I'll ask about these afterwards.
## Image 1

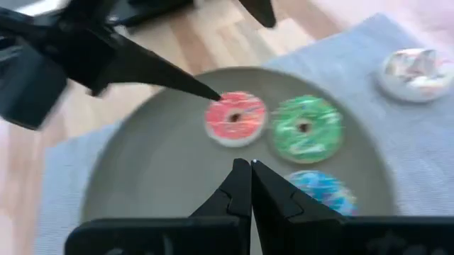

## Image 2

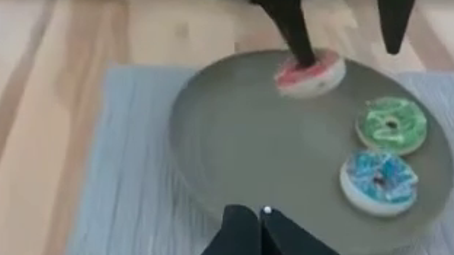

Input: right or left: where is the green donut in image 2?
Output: Right
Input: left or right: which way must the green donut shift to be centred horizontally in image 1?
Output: Left
